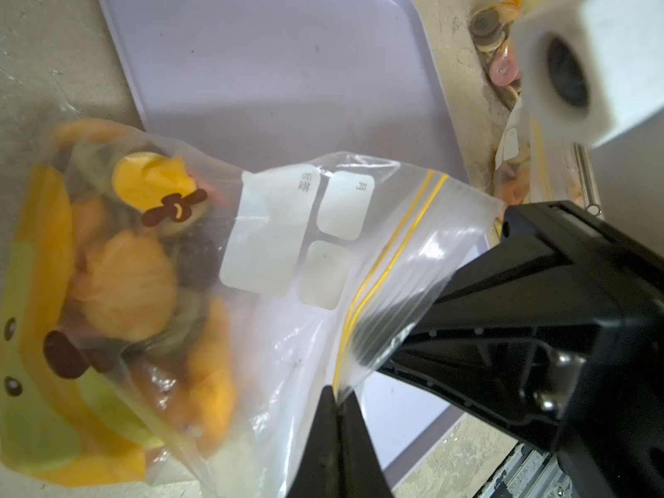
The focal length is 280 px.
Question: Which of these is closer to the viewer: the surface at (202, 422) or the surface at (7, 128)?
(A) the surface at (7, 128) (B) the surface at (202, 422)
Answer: B

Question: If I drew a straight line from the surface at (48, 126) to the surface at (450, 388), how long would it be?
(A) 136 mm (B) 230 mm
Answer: B

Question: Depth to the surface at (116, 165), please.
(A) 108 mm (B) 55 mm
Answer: A

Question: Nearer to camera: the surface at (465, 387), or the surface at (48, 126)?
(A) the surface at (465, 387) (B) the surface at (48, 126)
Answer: A

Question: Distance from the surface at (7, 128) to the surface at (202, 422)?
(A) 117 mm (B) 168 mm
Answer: B

